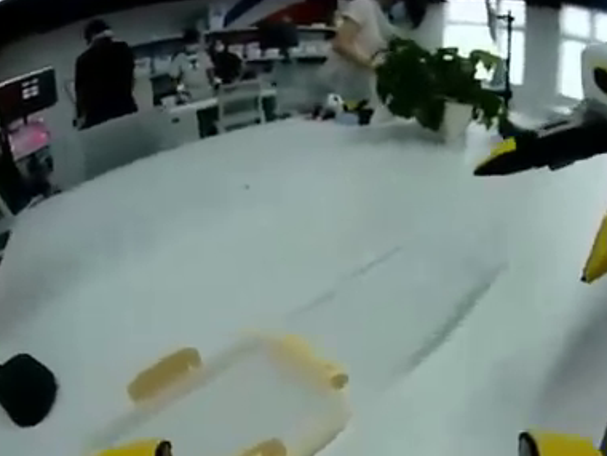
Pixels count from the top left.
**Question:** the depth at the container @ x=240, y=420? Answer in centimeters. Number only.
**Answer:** 19.8

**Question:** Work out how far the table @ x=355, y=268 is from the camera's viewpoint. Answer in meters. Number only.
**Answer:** 0.347

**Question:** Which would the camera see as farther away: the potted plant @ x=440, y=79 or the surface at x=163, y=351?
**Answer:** potted plant @ x=440, y=79

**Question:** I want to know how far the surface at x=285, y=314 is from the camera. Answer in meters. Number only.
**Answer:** 0.291

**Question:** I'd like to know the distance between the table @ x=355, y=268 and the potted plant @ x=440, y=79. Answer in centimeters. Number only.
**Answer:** 64.4

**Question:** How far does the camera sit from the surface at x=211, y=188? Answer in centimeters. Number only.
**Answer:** 62.6

